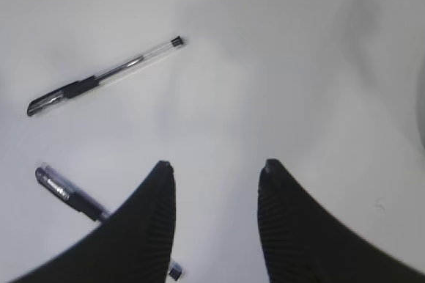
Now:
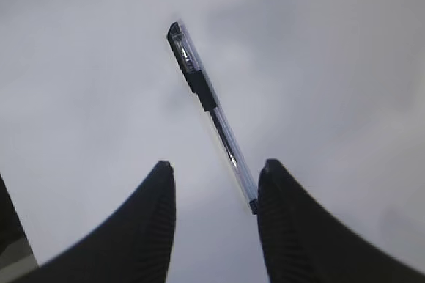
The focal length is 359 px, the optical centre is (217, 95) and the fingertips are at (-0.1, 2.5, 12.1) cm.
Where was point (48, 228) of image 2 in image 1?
out of view
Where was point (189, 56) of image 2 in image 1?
[61, 187]
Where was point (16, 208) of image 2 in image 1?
out of view
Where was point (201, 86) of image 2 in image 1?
[82, 203]
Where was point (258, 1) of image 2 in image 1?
[91, 117]
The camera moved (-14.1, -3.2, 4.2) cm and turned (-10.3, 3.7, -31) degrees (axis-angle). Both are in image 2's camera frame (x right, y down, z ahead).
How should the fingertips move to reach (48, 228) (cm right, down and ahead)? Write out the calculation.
Same point in image 1: out of view, so can't triangulate
Depth by eye ≈ 28.1 cm
Right of the camera ≈ -13.1 cm
Down from the camera ≈ 10.3 cm
Offset = (right, down, depth) - fingertips = (-13.1, 10.3, 28.1) - (-0.1, 2.5, 12.1) = (-13.0, 7.8, 16.0) cm
Between the fingers? no
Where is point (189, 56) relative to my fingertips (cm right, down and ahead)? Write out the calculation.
Same point in image 1: (61, 187)
Lens distortion: small
With the camera's turn undone = (61, 187) rotated by (10.3, -3.7, 31) degrees = (26, 25)
Shift in x = 26 - 189 = -163 px
Pixels from centre = 26 - 217 = -191 px
Depth = (focal length × move right - pixels from centre × move ahead) / shift = (359 × (-14.1) - (-191) × 4.2) / (-163) = (-5061.9 - (-802.2)) / (-163) = -4259.7 / (-163) = 26.1 cm
Right of the camera = (x - centre x) × depth / focal length = (189 - 217) × 26.1 / 359 = -2.0 cm
Down from the camera = (y - centre y) × depth / focal length = (56 - 95) × 26.1 / 359 = -2.8 cm
Offset = (right, down, depth) - fingertips = (-2.0, -2.8, 26.1) - (-0.1, 2.5, 12.1) = (-1.9, -5.3, 14.0) cm
Between the fingers? no
